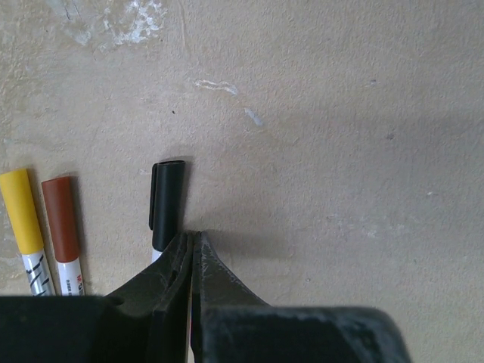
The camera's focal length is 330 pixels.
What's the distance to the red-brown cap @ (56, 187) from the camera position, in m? 0.143
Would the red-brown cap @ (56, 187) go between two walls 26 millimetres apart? yes
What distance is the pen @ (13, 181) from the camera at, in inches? 5.7
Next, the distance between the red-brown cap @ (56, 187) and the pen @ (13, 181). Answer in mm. 21
